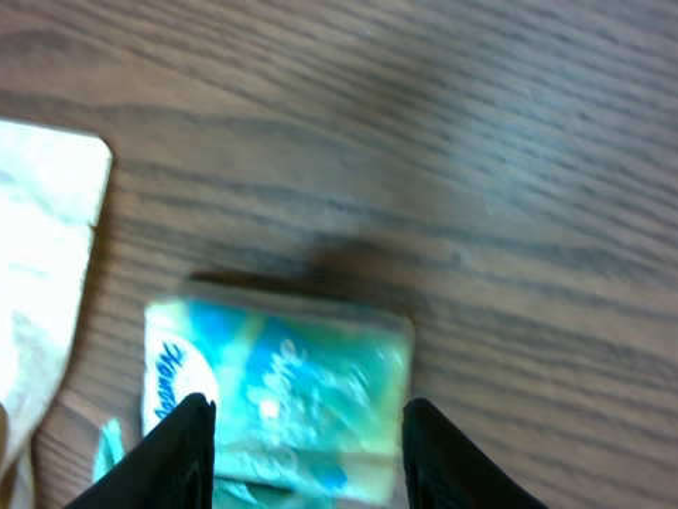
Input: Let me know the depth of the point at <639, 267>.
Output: 13.1 cm
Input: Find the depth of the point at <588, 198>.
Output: 13.0 cm
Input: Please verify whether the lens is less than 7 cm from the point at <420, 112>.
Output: no
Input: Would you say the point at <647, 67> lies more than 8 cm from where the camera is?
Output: yes
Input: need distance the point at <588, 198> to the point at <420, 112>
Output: 5.3 cm
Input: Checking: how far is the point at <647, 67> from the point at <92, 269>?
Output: 17.7 cm
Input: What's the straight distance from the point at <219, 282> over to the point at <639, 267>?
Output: 12.4 cm
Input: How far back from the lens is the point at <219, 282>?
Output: 14.8 cm
